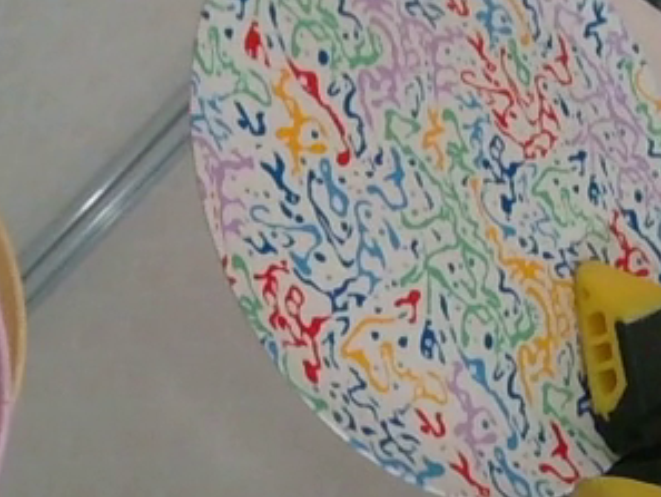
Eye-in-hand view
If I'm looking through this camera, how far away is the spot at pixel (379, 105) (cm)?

It's 32.9 centimetres away.

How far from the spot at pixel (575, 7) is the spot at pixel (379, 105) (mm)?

They're about 129 millimetres apart.

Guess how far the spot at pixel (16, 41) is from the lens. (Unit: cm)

Roughly 59.0 centimetres.

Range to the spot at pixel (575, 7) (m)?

Around 0.400 metres.

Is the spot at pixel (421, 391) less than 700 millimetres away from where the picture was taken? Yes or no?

Yes.

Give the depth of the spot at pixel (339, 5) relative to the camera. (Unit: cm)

That's 32.8 centimetres.

